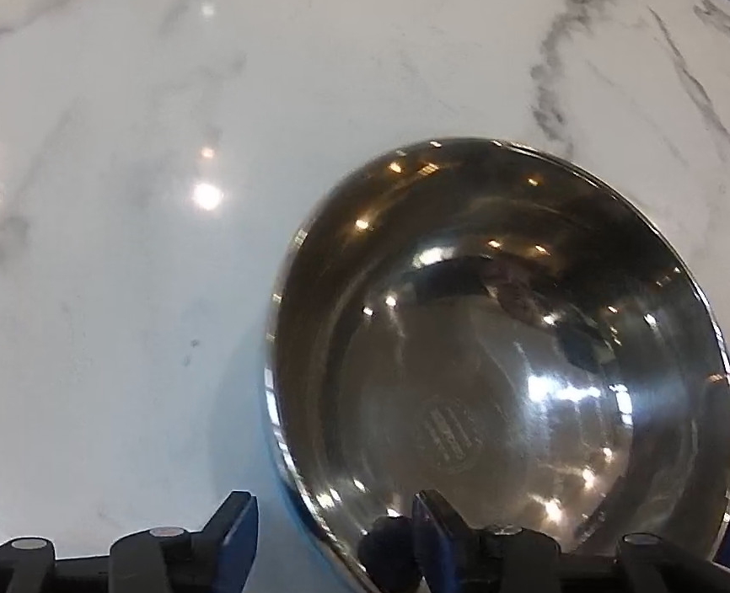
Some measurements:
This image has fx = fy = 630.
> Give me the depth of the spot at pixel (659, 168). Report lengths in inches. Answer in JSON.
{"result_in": 11.8}
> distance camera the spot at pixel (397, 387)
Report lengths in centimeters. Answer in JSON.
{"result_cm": 17.1}
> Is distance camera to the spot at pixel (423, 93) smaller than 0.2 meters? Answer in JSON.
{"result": false}
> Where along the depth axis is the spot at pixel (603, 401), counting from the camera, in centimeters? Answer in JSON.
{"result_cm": 17.9}
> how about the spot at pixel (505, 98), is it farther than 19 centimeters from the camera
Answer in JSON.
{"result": true}
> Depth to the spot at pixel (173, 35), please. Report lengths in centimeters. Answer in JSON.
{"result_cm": 23.9}
